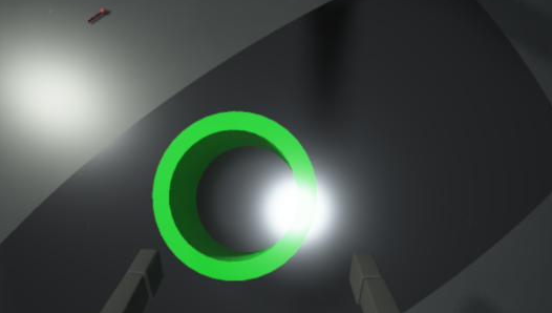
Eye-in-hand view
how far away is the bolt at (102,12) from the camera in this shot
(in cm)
About 27.4 cm.
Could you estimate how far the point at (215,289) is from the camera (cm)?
Somewhere near 22.4 cm.
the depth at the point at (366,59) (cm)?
About 24.1 cm.
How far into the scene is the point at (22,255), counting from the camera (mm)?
Roughly 247 mm.
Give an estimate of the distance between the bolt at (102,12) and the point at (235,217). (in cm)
It's about 23.8 cm.
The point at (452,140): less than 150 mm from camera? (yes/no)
No
